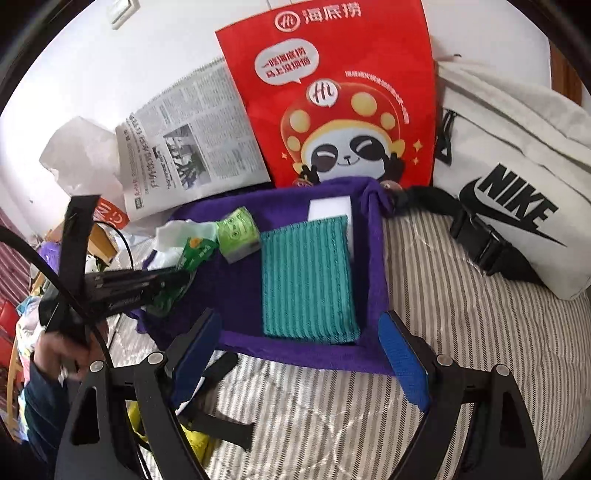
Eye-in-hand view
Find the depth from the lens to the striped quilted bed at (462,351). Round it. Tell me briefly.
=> Approximately 0.15m.
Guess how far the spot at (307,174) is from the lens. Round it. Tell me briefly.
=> Maybe 0.29m.
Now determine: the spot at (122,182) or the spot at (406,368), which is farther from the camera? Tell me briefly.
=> The spot at (122,182).
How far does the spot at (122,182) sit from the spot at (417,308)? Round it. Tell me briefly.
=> roughly 0.48m
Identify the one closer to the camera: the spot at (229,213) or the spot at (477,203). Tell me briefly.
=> the spot at (477,203)
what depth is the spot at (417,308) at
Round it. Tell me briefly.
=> About 0.19m.
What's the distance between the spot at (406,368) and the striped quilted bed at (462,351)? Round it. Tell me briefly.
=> Best guess: 0.13m.
